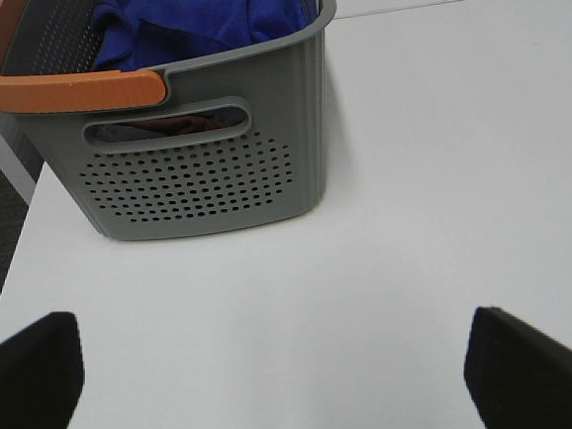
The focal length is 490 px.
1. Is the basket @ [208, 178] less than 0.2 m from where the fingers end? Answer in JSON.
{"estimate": false}
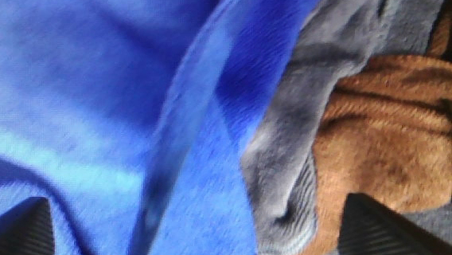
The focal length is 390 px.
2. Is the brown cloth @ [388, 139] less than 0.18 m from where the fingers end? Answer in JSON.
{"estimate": true}
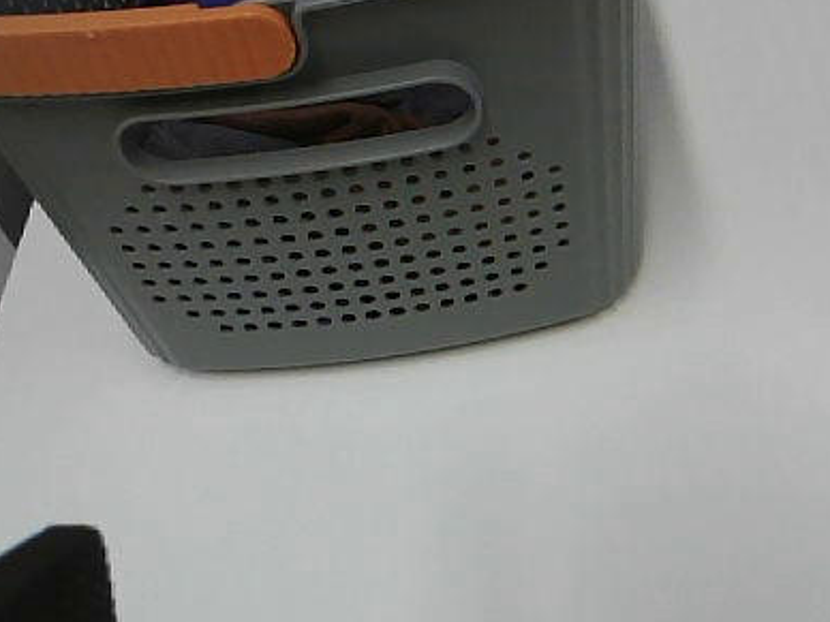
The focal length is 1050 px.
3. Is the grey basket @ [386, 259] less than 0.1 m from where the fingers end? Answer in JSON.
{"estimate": false}
